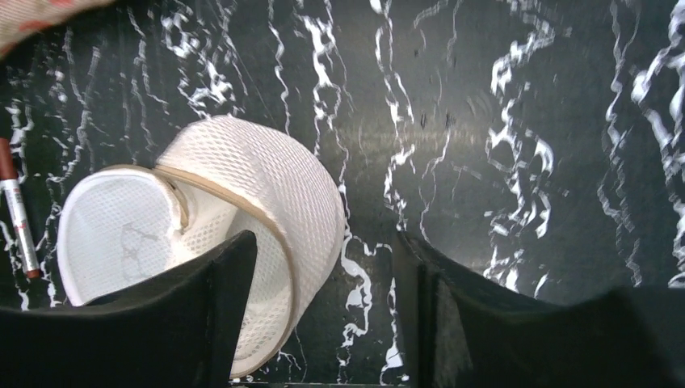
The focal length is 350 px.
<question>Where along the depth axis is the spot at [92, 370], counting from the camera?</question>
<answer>5.4 centimeters.</answer>
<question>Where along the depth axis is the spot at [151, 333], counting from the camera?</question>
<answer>6.5 centimeters.</answer>
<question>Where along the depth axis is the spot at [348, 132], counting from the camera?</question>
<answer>30.5 centimeters.</answer>
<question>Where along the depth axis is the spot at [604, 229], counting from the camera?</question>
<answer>27.9 centimeters.</answer>
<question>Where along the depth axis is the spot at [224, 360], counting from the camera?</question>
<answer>11.0 centimeters.</answer>
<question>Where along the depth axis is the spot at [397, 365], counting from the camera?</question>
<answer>30.4 centimeters.</answer>
